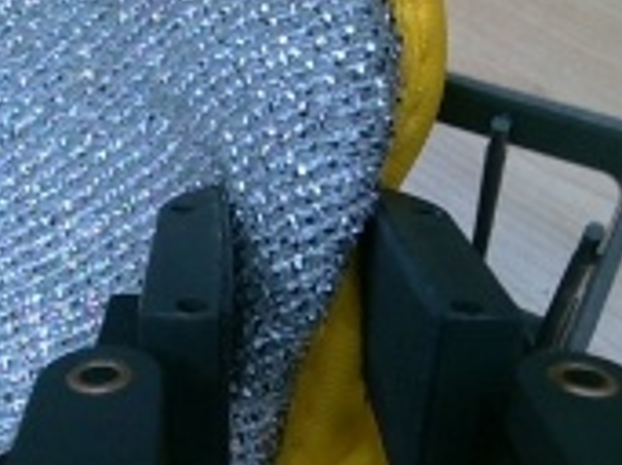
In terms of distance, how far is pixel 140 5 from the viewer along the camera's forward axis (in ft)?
0.324

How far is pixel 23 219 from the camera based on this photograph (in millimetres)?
108

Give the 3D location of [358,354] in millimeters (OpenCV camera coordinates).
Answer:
(6, 15, 101)

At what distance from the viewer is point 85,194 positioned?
0.344 ft

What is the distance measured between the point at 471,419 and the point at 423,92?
43mm

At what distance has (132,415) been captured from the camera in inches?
2.48

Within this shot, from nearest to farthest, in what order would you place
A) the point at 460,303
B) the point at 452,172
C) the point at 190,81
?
the point at 460,303
the point at 190,81
the point at 452,172

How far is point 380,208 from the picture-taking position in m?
0.096

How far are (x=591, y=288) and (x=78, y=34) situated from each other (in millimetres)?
71

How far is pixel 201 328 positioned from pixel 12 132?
0.172 feet

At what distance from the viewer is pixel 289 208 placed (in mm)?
96

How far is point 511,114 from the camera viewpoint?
0.348ft

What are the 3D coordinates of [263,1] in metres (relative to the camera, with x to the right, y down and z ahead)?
(-0.006, -0.028, 0.094)

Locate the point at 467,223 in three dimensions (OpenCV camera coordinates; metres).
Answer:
(0.042, -0.003, 0.220)

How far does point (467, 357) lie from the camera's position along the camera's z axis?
2.93 inches

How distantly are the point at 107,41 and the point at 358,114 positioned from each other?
0.034 meters

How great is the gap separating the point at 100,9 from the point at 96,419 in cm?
5.9

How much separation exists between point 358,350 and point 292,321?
0.034 feet

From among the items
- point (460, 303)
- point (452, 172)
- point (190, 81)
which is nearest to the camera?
point (460, 303)

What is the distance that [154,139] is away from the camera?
0.329 ft

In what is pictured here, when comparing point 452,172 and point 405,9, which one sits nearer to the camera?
point 405,9

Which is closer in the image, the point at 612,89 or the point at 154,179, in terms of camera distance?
the point at 154,179
